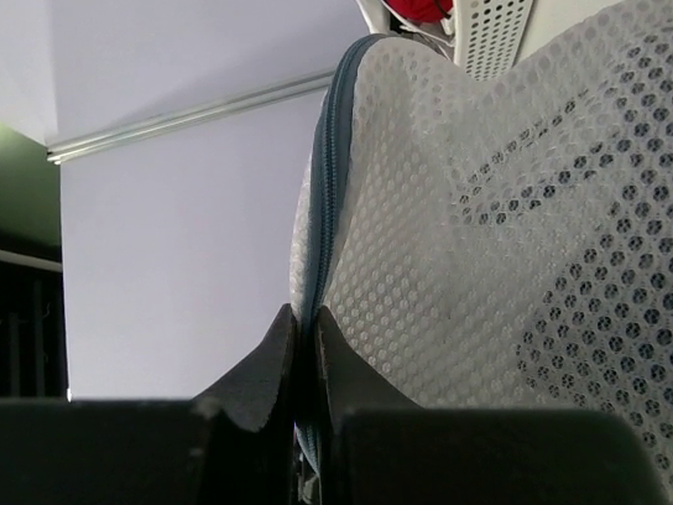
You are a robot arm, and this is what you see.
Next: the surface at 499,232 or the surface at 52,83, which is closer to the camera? The surface at 499,232 is closer.
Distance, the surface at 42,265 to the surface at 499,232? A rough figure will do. approx 136 inches
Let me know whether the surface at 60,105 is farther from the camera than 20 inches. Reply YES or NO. YES
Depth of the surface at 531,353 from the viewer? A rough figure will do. I'd say 6 inches.
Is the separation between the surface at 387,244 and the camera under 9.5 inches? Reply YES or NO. YES
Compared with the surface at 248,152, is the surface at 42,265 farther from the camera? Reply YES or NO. YES
